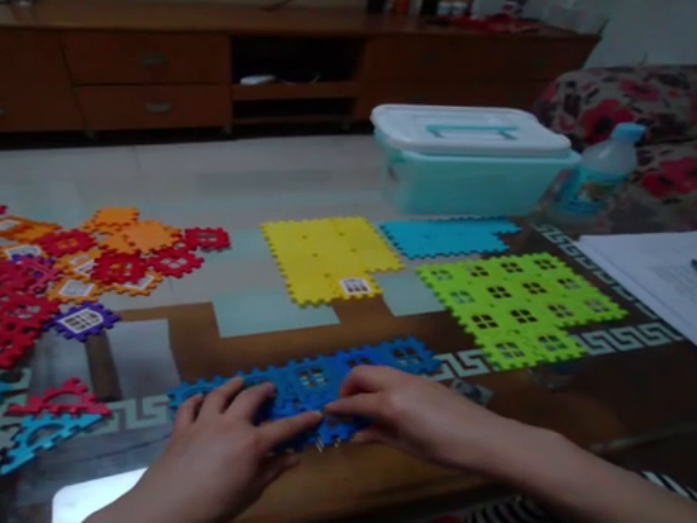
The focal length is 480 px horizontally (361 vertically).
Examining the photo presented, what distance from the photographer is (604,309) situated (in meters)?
0.553

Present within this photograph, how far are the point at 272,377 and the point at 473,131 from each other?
0.537 meters

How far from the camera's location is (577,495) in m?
0.258

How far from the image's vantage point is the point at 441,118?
28.79 inches

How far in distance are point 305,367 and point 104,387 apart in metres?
0.466

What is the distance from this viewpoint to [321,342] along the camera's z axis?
0.845 metres

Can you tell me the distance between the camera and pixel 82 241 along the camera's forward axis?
53.3 cm

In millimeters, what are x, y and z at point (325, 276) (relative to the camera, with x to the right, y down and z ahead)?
(-29, 24, 542)

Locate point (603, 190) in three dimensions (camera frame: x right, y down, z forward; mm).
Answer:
(338, -122, 688)

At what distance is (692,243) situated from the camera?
0.728 metres

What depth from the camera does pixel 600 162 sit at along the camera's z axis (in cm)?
66.5

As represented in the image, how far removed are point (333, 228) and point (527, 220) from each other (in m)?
0.307

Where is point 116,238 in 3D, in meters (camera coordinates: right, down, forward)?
(-0.273, -0.035, 0.539)

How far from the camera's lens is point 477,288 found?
1.841 ft

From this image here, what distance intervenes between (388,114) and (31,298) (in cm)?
55.8

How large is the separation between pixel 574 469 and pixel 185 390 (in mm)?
286

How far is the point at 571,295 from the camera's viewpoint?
57.0cm
